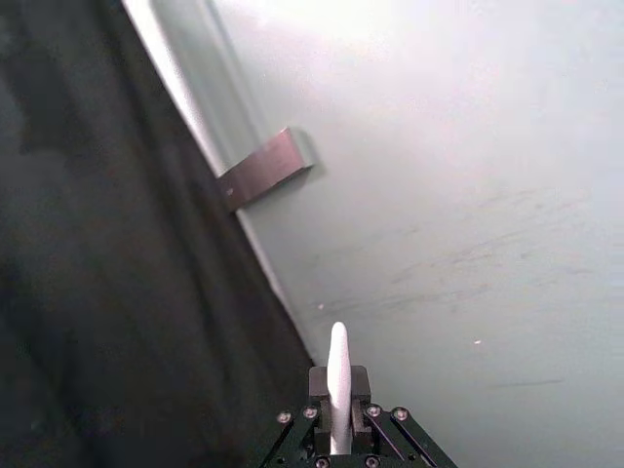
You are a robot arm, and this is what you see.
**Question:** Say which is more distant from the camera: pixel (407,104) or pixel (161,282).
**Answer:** Ranking pixel (407,104) and pixel (161,282) by depth, the farther comes out as pixel (161,282).

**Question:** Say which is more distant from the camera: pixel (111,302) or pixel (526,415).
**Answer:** Ranking pixel (111,302) and pixel (526,415) by depth, the farther comes out as pixel (111,302).

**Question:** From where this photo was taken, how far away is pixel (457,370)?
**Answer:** From where the picture was taken, pixel (457,370) is about 75.0cm away.

